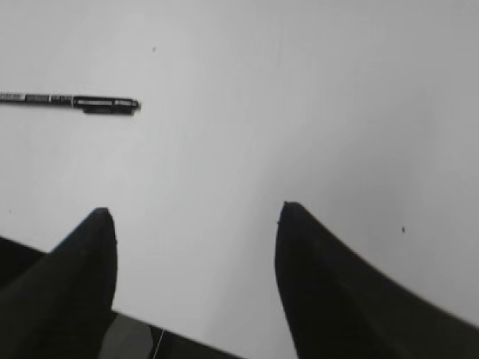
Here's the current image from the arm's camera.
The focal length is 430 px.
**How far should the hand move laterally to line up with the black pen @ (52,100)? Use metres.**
For the black pen @ (52,100): 0.107 m left.

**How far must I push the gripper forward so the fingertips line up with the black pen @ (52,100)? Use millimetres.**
The black pen @ (52,100): 217 mm.

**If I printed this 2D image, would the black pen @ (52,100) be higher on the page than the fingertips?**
Yes.

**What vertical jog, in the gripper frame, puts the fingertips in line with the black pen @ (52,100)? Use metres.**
Move 0.028 m down.

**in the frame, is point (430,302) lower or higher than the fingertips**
In the frame, point (430,302) appears lower than the fingertips.

